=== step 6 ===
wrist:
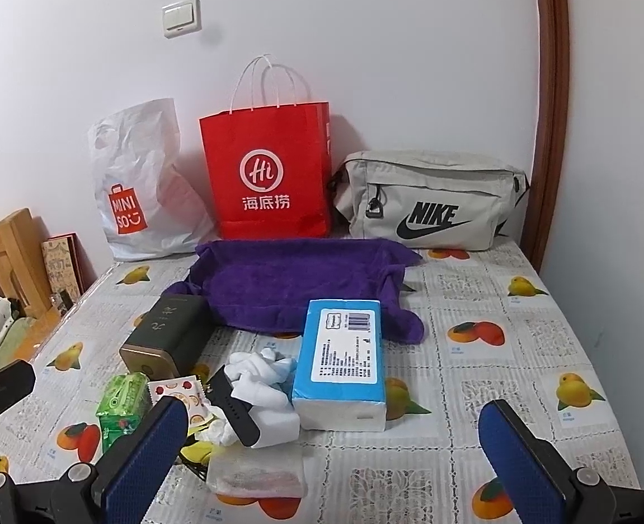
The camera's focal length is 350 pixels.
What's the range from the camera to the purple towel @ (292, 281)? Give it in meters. 0.570m
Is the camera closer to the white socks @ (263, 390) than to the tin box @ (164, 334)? Yes
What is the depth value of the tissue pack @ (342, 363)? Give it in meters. 0.334m
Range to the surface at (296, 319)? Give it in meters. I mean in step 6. 0.452m
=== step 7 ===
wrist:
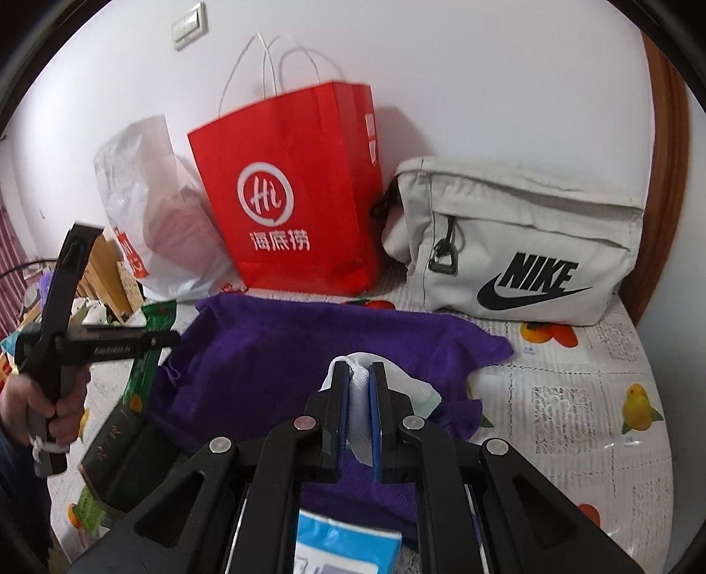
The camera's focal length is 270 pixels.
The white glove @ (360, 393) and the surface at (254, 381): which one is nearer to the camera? The white glove @ (360, 393)
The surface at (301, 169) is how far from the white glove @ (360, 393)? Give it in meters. 0.254m
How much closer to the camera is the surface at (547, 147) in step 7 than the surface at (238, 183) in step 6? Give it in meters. 0.379m
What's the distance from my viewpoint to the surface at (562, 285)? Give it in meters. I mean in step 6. 0.645m
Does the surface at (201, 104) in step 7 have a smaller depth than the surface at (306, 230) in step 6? Yes
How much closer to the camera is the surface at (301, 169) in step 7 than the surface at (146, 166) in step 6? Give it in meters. 0.303m
